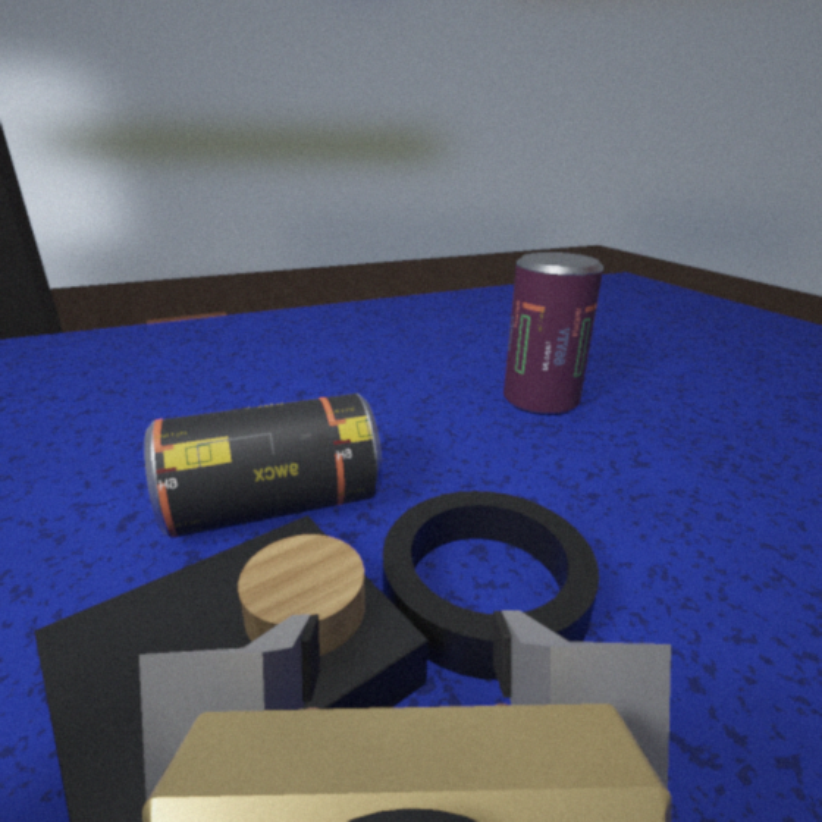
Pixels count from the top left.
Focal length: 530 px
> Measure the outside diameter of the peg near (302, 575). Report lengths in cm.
5.0
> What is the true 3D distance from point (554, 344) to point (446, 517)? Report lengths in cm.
18.6
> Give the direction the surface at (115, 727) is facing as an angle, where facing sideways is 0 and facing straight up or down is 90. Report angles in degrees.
90
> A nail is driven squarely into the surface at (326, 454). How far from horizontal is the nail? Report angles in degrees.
29
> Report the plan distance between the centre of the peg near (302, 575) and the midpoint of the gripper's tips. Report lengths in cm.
7.1
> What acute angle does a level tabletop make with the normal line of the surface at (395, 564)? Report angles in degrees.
90
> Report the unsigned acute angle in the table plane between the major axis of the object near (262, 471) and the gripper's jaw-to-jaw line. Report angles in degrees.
19
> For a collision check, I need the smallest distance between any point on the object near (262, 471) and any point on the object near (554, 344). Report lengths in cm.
15.3
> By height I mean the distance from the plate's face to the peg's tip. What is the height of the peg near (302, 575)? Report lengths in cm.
1.9
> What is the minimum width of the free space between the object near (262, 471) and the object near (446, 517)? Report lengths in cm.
2.7
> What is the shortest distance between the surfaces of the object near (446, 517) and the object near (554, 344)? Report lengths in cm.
15.0
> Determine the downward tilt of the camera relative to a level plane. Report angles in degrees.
27
